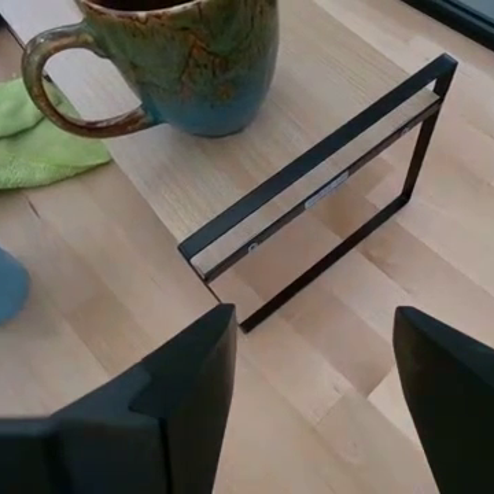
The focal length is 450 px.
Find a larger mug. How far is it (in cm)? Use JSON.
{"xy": [191, 50], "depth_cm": 20.7}
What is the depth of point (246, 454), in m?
0.355
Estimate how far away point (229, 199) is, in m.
0.279
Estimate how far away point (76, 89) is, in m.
0.325
